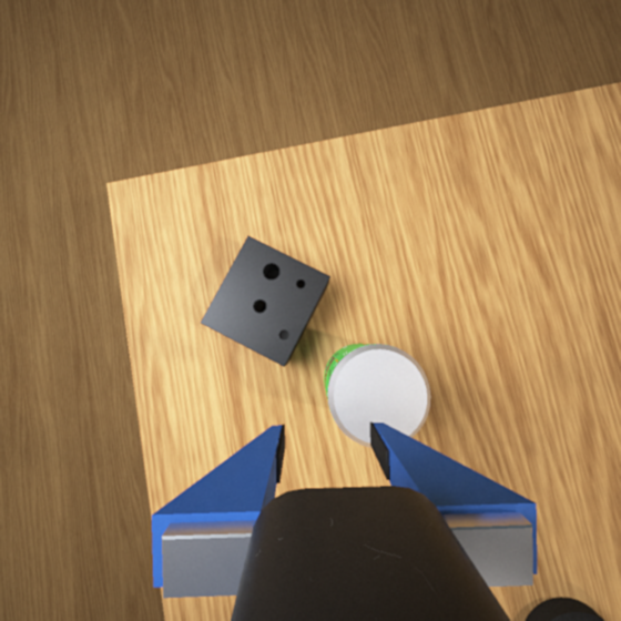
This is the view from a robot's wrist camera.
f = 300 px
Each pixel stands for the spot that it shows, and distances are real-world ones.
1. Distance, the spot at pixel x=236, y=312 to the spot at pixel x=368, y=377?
about 14 cm
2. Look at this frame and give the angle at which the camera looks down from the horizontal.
about 84°
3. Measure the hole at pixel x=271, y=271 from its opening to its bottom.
about 3 cm
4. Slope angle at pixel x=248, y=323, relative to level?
about 0°
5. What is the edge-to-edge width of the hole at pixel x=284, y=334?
about 1 cm
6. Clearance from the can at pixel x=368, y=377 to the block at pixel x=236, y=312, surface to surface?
about 4 cm
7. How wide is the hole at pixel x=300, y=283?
about 1 cm
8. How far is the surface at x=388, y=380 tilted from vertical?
about 90°
